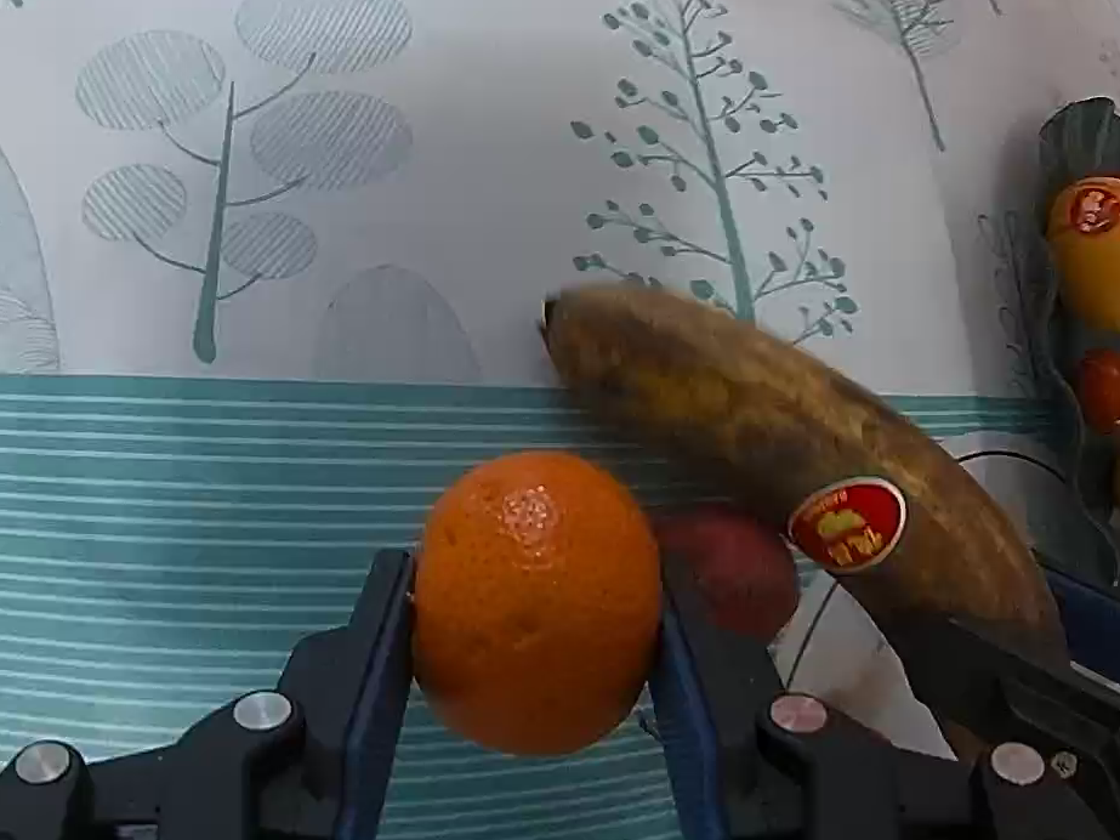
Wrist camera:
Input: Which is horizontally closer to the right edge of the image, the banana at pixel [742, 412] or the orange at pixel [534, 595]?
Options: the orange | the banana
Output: the banana
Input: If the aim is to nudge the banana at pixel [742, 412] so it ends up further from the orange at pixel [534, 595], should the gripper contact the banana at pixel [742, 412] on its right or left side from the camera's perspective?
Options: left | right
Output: left
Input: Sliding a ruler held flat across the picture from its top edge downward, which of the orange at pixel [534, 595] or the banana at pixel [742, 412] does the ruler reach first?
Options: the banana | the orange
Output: the banana
